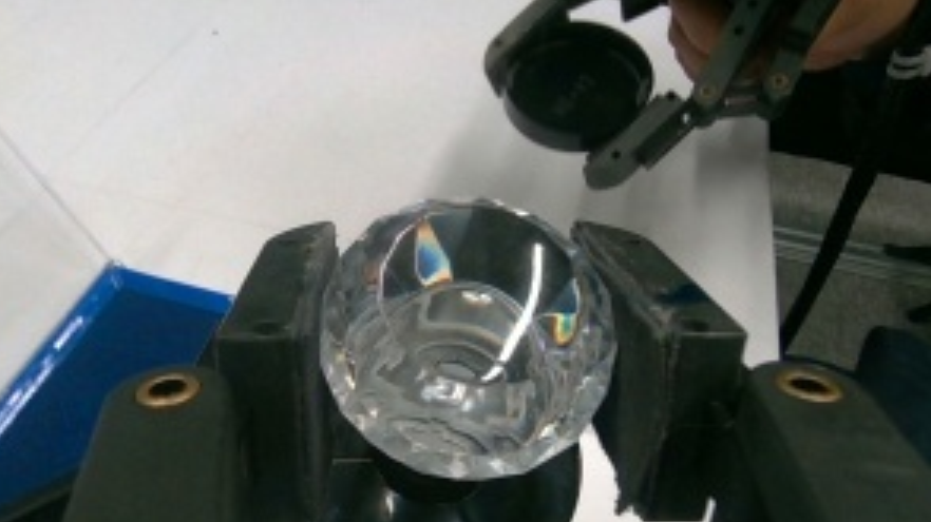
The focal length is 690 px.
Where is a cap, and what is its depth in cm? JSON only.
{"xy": [571, 80], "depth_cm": 25.1}
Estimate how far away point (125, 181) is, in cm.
33.5
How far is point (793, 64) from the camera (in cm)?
22.4
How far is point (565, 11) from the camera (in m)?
0.26
